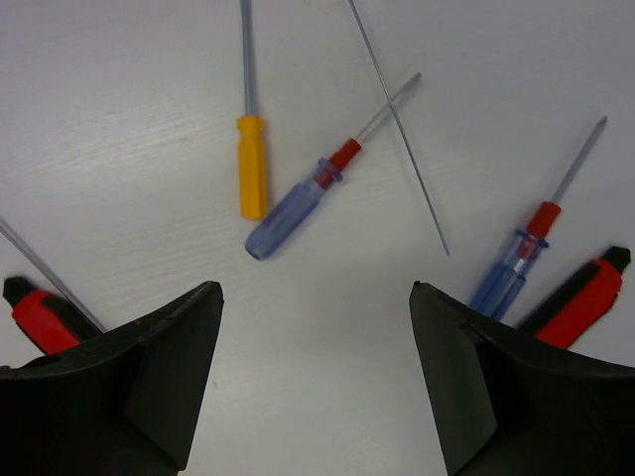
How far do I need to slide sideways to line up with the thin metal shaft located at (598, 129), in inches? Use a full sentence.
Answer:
The sideways correction needed to align the end effector with the thin metal shaft located at (598, 129) is 7.8 in right.
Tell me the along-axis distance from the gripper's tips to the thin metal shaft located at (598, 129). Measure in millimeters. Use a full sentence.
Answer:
Ignoring sideways offset, the thin metal shaft located at (598, 129) is ahead of the fingertips along the approach axis by 153 mm.
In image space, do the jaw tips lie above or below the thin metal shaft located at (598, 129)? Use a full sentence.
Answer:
In the image, the jaw tips are below the thin metal shaft located at (598, 129).
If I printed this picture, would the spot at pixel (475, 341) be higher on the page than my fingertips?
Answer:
No.
